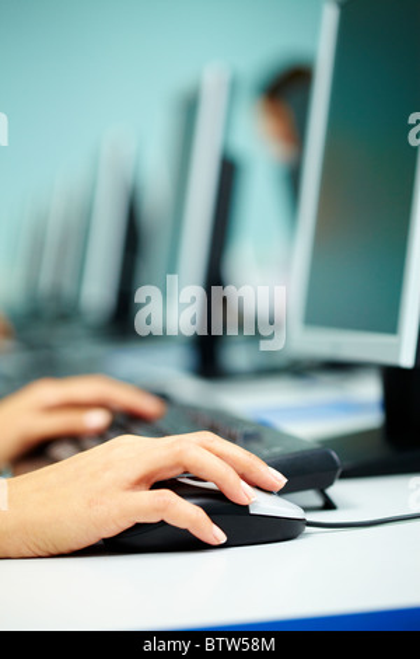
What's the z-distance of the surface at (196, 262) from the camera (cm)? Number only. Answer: 100.7
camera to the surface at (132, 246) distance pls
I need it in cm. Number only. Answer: 135.2
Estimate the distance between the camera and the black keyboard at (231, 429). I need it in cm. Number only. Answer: 67.0
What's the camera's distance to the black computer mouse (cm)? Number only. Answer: 58.4
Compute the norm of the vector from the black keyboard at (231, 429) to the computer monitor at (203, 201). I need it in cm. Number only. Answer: 39.7
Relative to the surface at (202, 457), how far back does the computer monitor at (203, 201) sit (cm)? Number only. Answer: 42.5
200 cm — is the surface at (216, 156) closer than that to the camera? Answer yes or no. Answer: yes
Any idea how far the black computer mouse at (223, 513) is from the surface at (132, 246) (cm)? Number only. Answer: 81.0
